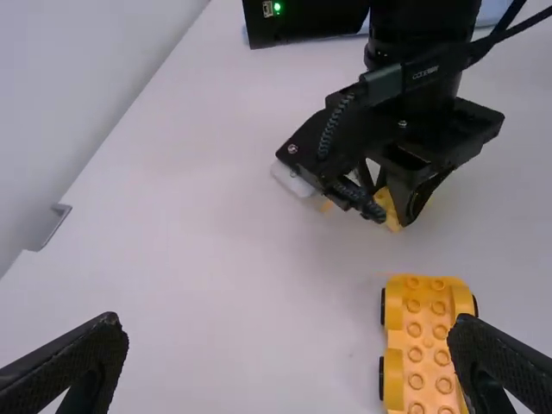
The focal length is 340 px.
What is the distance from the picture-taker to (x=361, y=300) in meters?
0.266

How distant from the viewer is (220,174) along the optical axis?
38.6cm

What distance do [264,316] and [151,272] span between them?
13.1cm

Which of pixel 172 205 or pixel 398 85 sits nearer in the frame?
pixel 398 85

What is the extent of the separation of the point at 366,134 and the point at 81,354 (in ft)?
0.603

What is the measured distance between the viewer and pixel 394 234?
290 mm

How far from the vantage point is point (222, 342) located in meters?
0.275

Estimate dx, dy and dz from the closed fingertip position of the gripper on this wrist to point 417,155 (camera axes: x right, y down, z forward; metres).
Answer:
(0.080, -0.067, 0.107)

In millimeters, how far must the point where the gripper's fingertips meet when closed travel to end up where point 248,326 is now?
195

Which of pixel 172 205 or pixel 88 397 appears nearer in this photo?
pixel 88 397

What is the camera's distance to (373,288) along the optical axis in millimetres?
269

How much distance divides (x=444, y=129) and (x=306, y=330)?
6.88 inches

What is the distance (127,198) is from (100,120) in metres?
0.177

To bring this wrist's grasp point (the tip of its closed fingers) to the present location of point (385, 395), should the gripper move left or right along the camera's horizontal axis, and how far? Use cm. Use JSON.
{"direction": "right", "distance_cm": 6.2}

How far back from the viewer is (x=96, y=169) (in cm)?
45.5

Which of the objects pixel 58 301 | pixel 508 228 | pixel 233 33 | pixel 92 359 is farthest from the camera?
pixel 233 33

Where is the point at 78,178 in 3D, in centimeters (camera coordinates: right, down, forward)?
(-27.7, -4.2, 45.2)

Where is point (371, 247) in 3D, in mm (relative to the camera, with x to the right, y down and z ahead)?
(75, 32, 289)

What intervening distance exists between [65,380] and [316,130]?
7.05 inches

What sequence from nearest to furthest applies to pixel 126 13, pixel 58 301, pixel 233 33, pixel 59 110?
pixel 58 301 < pixel 59 110 < pixel 126 13 < pixel 233 33

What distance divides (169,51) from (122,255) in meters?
0.431

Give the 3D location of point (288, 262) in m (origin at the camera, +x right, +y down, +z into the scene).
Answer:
(0.005, 0.047, 0.301)

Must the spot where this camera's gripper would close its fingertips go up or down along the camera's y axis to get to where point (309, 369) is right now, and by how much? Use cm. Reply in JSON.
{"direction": "down", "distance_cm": 8.3}

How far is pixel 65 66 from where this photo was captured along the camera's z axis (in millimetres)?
445

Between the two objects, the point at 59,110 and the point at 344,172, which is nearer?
the point at 344,172

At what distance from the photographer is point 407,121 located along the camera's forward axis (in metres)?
0.209

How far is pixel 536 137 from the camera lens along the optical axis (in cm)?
30.8
